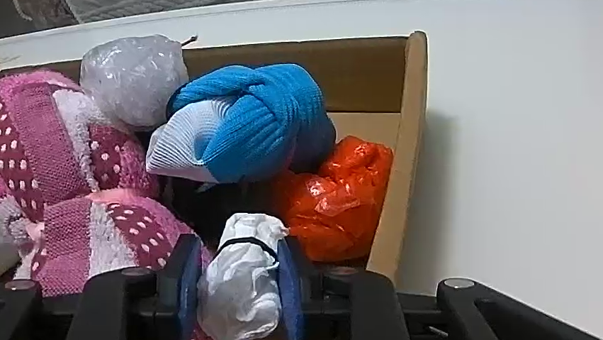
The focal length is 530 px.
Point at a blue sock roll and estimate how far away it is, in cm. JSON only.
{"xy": [261, 113], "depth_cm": 18.7}
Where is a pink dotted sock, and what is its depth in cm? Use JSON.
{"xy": [70, 162], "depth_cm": 18.3}
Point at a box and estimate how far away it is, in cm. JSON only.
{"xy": [414, 127], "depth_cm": 18.5}
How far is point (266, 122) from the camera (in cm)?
18.6
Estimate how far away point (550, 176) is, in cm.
20.6
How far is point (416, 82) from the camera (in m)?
0.206
